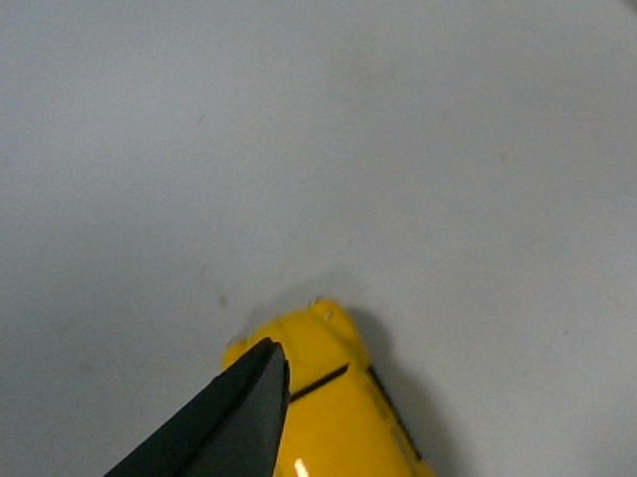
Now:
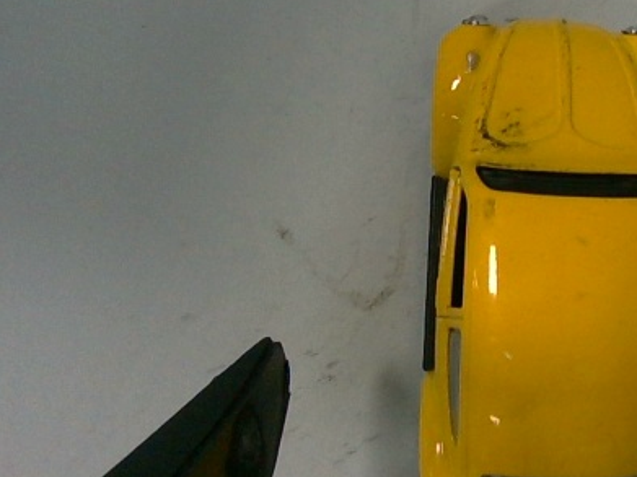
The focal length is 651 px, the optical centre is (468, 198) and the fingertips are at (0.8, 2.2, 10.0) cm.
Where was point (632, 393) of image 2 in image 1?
[378, 466]
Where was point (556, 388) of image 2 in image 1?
out of view
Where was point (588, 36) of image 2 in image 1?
[291, 318]
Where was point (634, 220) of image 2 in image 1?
[339, 389]
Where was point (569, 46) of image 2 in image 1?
[283, 328]
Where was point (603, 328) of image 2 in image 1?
[347, 445]
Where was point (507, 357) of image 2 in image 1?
out of view
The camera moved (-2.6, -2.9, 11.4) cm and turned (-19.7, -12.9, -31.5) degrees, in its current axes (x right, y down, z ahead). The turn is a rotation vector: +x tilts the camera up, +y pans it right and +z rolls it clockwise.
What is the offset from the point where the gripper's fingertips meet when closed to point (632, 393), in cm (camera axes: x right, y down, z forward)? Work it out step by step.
In image 1: (378, 466)
Lens distortion: small
Corrected for the turn = (378, 466) rotated by (19.7, 12.9, 31.5) degrees = (462, 195)
Parallax in y = 195 - 393 = -198 px
Pixels from centre = 195 - 198 = -3 px
Depth = (focal length * move down - pixels from centre * move ahead) / parallax = (651 * (-2.9) - (-3) * 11.4) / (-198) = (-1887.9 - (-34.2)) / (-198) = -1853.7 / (-198) = 9.4 cm
Right of the camera = (x - centre x) * depth / focal length = (632 - 468) * 9.4 / 651 = 2.4 cm
Down from the camera = (y - centre y) * depth / focal length = (393 - 198) * 9.4 / 651 = 2.8 cm
Offset = (right, down, depth) - fingertips = (2.4, 2.8, 9.4) - (0.8, 2.2, 10.0) = (1.6, 0.6, -0.6) cm
Is that point where the fingertips would close? yes
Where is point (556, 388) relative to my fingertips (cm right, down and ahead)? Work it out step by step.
In image 1: out of view, so can't triangulate
Estimated depth ≈ 9.4 cm
Right of the camera = (x - centre x) * depth / focal length = (556 - 468) * 9.4 / 651 = 1.3 cm
Down from the camera = (y - centre y) * depth / focal length = (388 - 198) * 9.4 / 651 = 2.7 cm
Offset = (right, down, depth) - fingertips = (1.3, 2.7, 9.4) - (0.8, 2.2, 10.0) = (0.5, 0.5, -0.6) cm
Is that point where the fingertips would close? yes
